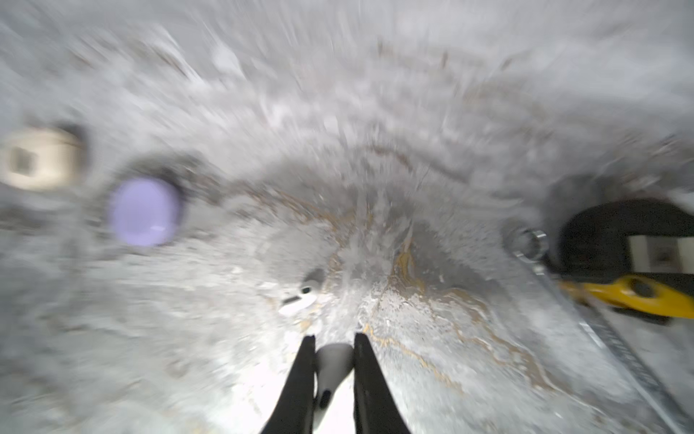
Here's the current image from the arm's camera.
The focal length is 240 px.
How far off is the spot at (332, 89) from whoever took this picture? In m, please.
~0.199 meters
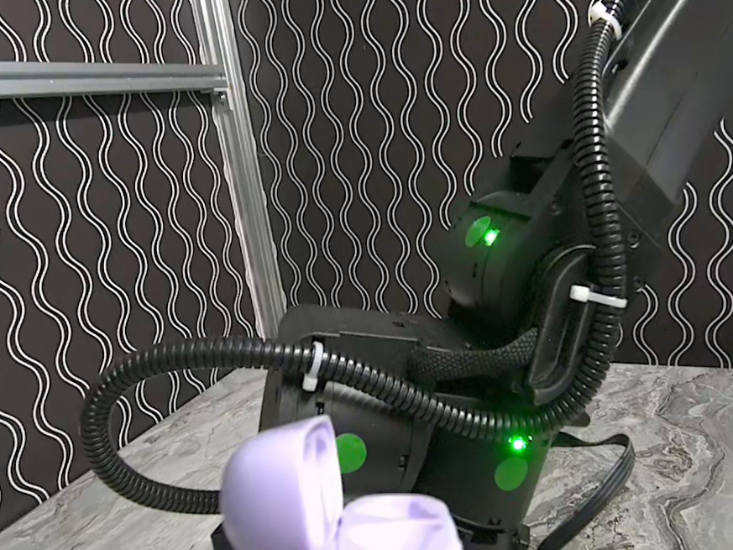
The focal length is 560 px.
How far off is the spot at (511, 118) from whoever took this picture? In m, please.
~0.696 meters
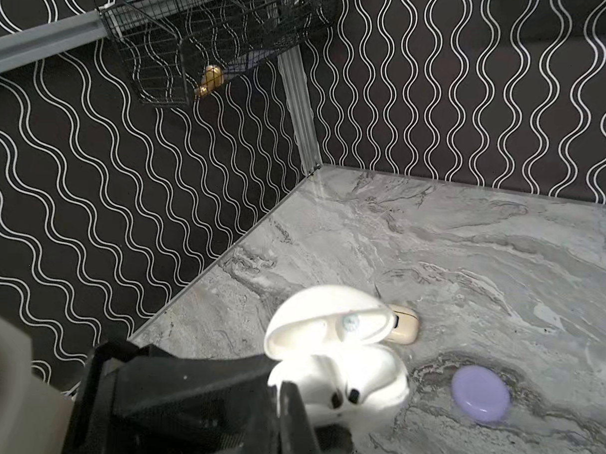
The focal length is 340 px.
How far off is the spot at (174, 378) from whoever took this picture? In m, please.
~0.126 meters
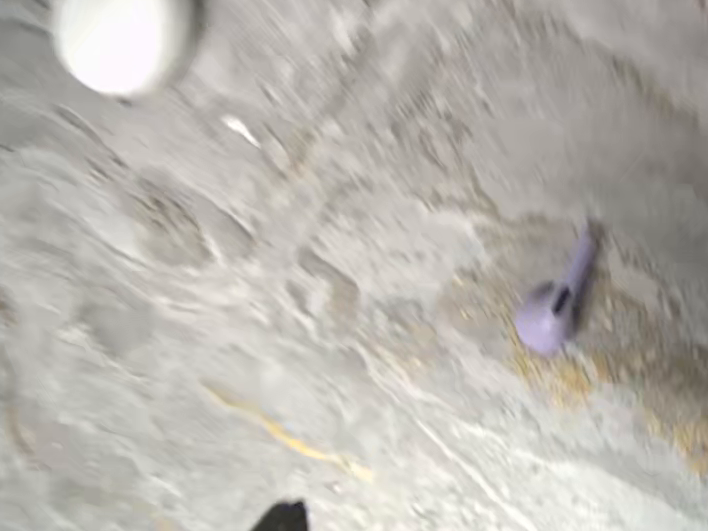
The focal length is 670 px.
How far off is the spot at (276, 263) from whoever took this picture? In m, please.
~0.232 meters
